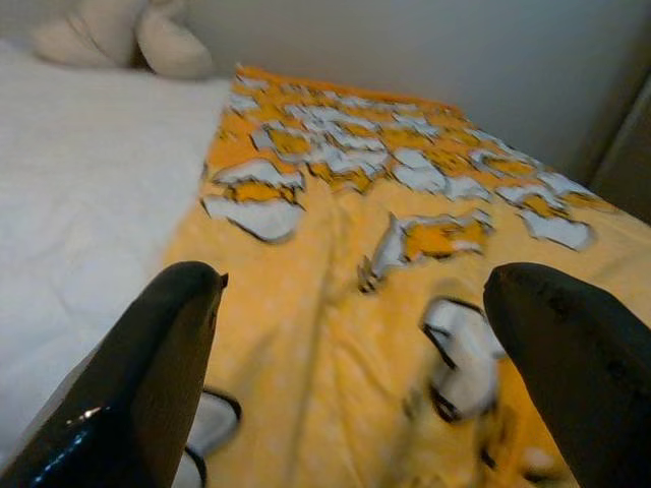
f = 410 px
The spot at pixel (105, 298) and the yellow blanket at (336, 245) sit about 23.3 cm from each other.
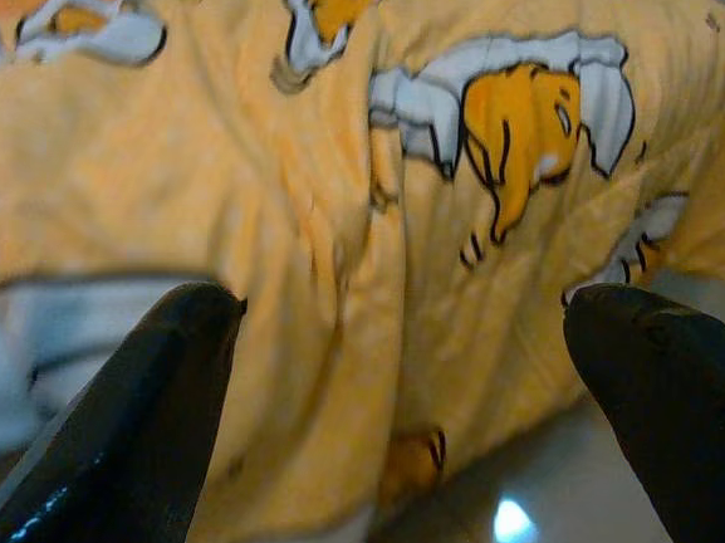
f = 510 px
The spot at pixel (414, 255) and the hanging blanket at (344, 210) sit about 6.8 cm from each other.
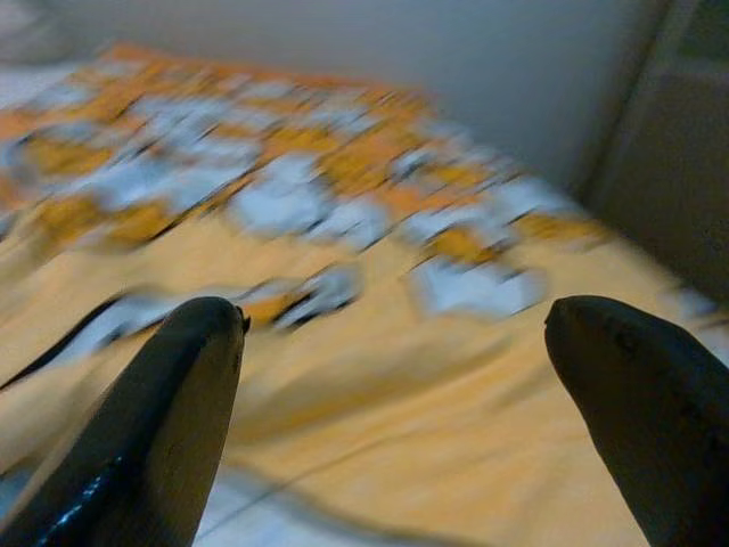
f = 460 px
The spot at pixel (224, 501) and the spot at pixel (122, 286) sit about 19.1 cm from each other.
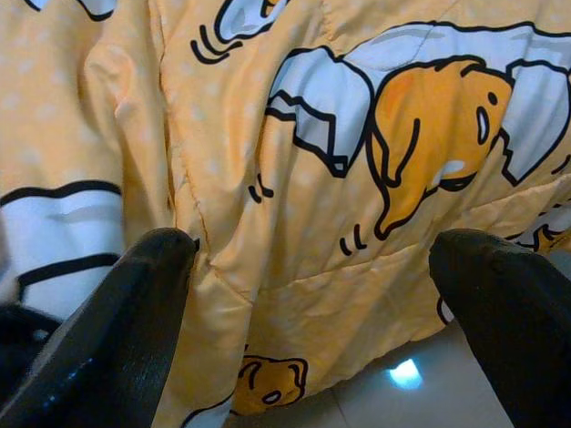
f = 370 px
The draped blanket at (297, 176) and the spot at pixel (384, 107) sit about 9.9 cm from each other.
